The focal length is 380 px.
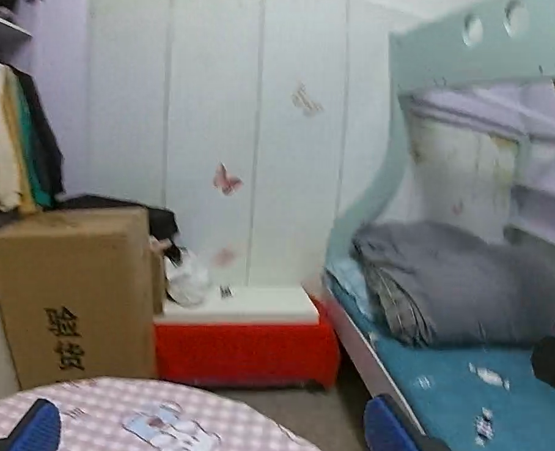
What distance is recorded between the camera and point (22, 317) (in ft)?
3.003

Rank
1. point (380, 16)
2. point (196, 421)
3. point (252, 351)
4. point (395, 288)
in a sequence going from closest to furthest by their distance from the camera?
point (196, 421) < point (395, 288) < point (252, 351) < point (380, 16)

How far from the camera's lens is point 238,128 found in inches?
64.33

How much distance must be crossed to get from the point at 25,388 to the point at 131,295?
55.0cm

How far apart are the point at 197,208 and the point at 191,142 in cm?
30.1

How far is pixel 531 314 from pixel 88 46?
2.174 meters

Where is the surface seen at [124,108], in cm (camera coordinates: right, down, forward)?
(-64.4, -54.2, 151.2)

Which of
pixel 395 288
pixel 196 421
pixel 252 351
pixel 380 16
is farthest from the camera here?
pixel 380 16

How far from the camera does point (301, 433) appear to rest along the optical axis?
4.352 feet

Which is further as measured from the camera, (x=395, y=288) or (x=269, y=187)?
(x=269, y=187)

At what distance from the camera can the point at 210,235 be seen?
1712 millimetres

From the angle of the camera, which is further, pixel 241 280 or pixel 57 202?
pixel 241 280

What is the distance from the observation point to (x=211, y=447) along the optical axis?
0.399 meters

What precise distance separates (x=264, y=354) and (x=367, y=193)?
88.7 cm

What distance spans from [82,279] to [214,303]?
70.7cm

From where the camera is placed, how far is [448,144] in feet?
5.914

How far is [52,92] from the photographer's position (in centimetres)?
135.1

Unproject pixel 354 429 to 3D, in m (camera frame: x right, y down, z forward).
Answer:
(0.346, 0.813, 1.364)

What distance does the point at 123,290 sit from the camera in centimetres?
96.9

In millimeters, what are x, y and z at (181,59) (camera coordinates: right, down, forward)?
(-385, -748, 1519)

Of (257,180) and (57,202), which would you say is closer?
(57,202)

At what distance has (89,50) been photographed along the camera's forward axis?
141.7 cm

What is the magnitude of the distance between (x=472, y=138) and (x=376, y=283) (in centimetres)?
105.4
